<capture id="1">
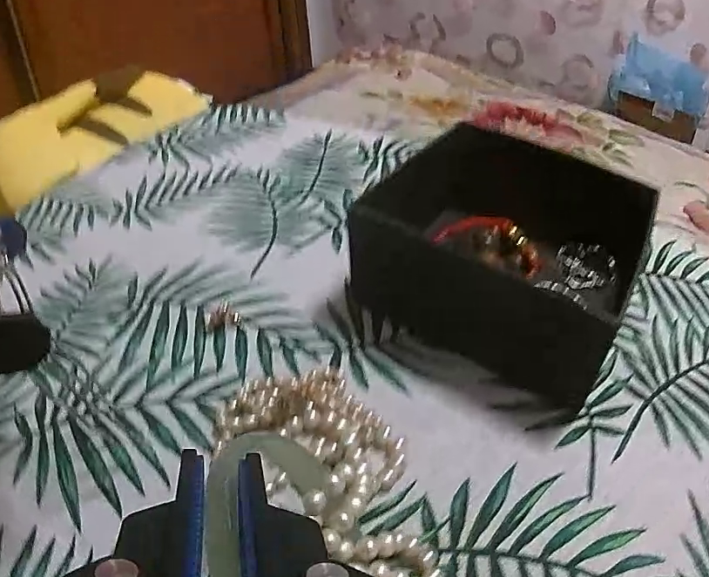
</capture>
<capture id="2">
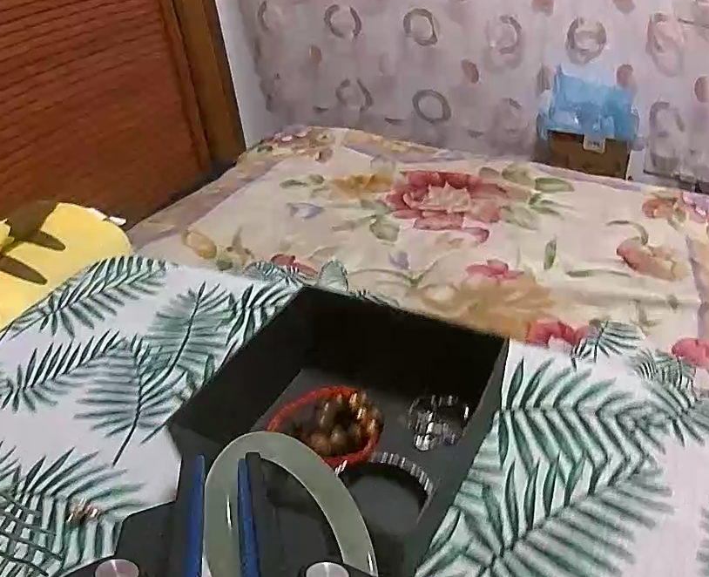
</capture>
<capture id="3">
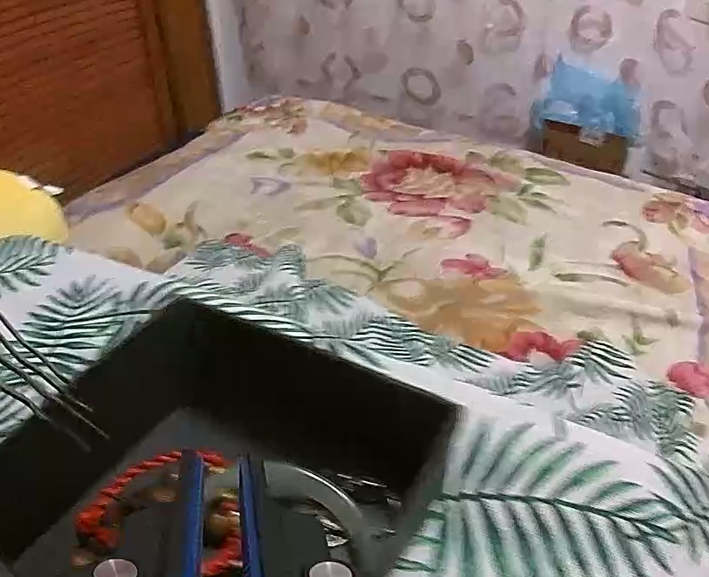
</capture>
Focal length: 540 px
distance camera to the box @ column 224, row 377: 22.0 centimeters
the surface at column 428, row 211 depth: 99.7 centimeters
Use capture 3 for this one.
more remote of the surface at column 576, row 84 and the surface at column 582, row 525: the surface at column 576, row 84
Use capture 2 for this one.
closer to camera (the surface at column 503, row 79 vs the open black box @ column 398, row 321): the open black box @ column 398, row 321
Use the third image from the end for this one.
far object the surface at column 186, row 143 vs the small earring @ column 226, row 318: the surface at column 186, row 143
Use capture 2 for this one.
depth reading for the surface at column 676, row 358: 71.6 centimeters
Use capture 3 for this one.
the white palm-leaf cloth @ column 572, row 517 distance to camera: 19.5 centimeters
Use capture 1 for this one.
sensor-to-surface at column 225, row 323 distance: 26.6 centimeters
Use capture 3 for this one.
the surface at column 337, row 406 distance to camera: 19.3 centimeters
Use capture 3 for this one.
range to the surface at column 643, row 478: 20.4 centimeters
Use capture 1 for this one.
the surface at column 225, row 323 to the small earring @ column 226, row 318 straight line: 0.3 centimeters
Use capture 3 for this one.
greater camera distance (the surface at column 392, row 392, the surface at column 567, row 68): the surface at column 567, row 68
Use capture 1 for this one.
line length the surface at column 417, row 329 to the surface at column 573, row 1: 198.1 centimeters
